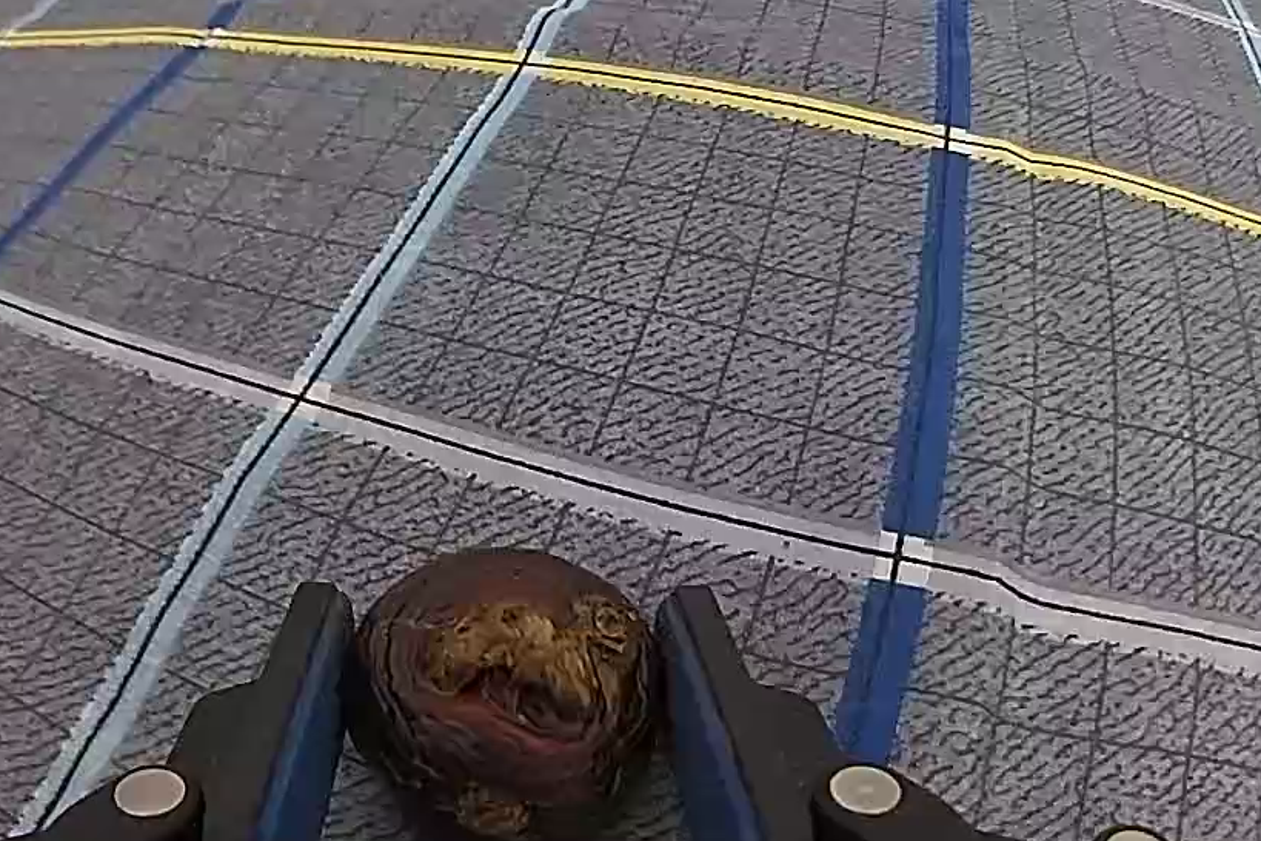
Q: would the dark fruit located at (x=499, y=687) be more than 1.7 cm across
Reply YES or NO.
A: YES
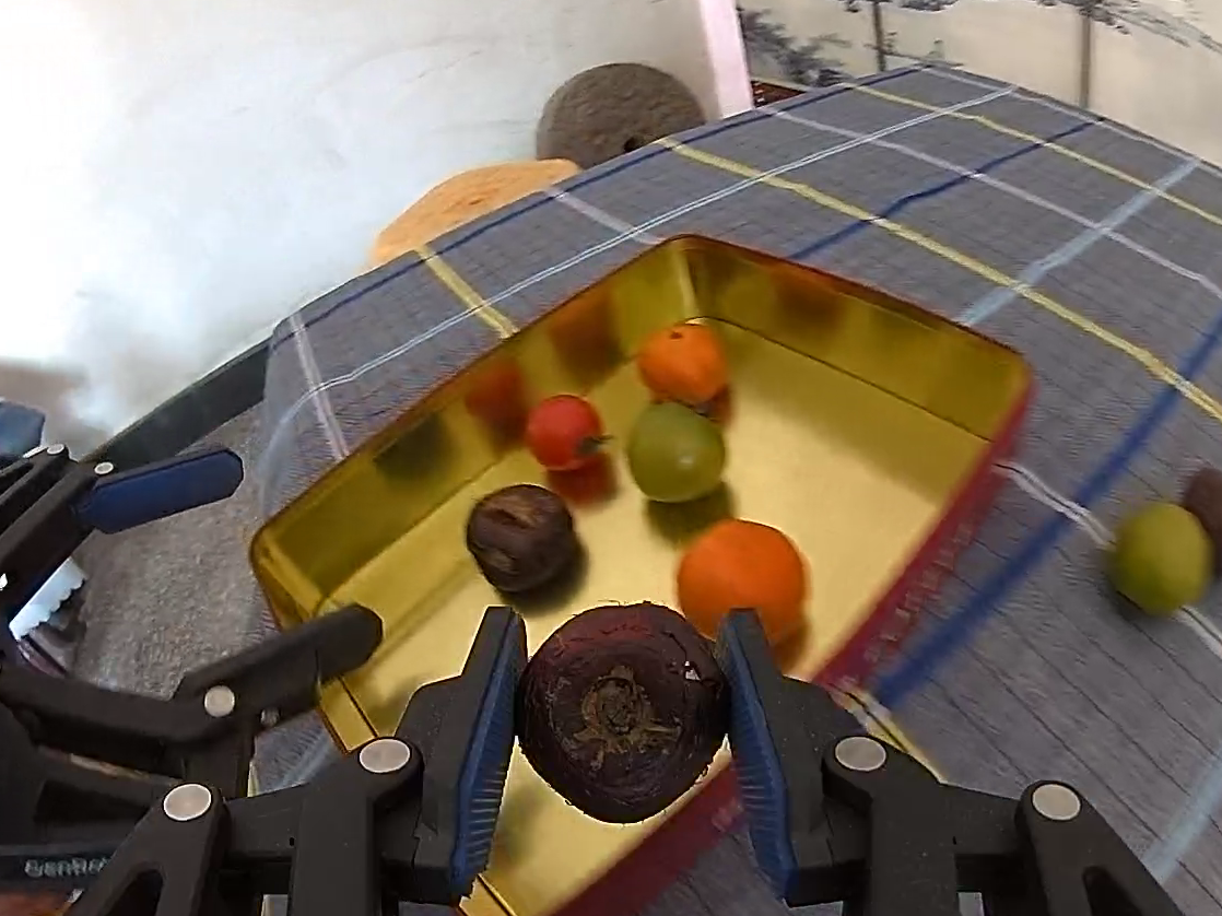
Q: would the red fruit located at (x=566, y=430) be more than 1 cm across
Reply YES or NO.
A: YES
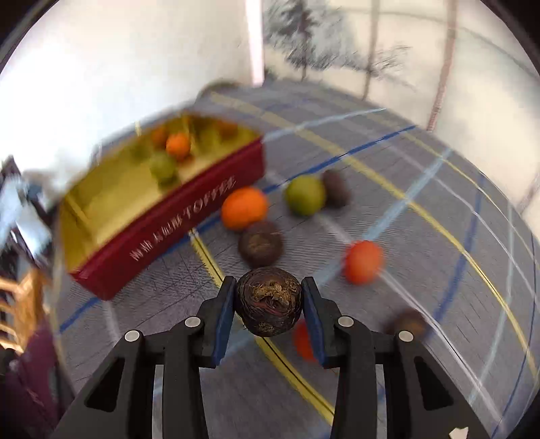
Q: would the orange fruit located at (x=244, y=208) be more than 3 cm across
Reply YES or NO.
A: YES
